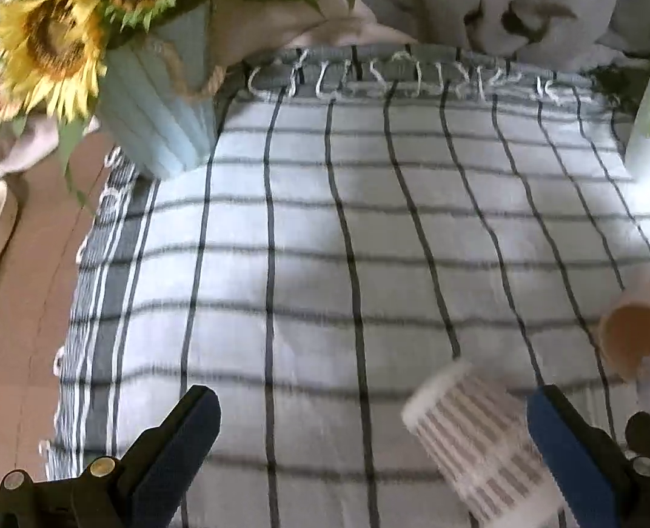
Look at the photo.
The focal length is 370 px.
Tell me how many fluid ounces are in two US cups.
Two US cups hold 16 US fluid ounces.
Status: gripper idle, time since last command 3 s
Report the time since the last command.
The last command was 3 seconds ago.
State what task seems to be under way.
The gripper seems to be moving in to pick up the striped cup-like object lying on the cloth.
Estimate how far from the lens the point at x=265, y=321 is. Measure in m.
0.256
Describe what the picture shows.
A gripper's two dark fingers reach over a white and dark grey checked cloth with fringed edges, with a striped cup-like object lying near the right finger and yellow sunflowers in a pale blue-grey container at the top left.
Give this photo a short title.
Gripper over a checked cloth
